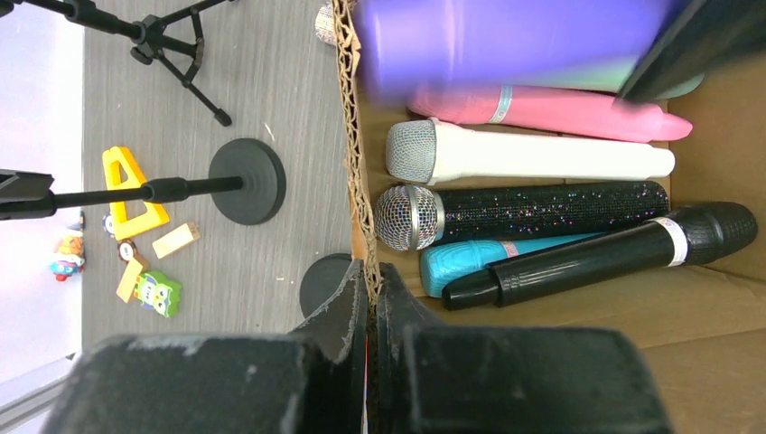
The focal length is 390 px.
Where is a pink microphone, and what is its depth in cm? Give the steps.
Pixel: (562, 110)
Edge pixels: (549, 129), (553, 89)
Size in the image = √((553 − 549)² + (129 − 89)²) = 40 px
Actual size ≈ 2.9 cm
Distance = focal length × actual size ÷ size in the image = 390 × 2.9 ÷ 40 = 28.3 cm
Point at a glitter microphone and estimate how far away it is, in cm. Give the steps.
Pixel: (424, 216)
Edge pixels: (519, 187), (523, 239)
Size in the image = √((523 − 519)² + (239 − 187)²) = 52 px
Actual size ≈ 3.9 cm
Distance = focal length × actual size ÷ size in the image = 390 × 3.9 ÷ 52 = 29.2 cm
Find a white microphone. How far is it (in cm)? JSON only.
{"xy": [437, 153], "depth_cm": 26.8}
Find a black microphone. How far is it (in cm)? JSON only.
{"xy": [705, 231], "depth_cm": 27.2}
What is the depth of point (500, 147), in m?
0.275
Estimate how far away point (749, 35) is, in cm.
11.6
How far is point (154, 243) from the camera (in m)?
0.555
